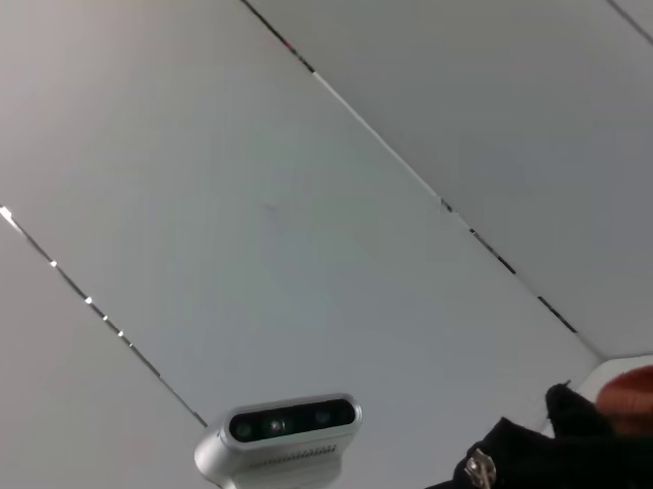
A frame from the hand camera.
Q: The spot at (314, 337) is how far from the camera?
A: 764mm
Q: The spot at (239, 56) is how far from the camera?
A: 820mm
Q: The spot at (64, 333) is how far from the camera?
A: 732mm
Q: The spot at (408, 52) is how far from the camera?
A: 649mm
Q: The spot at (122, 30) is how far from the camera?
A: 801mm
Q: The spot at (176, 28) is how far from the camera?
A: 812mm
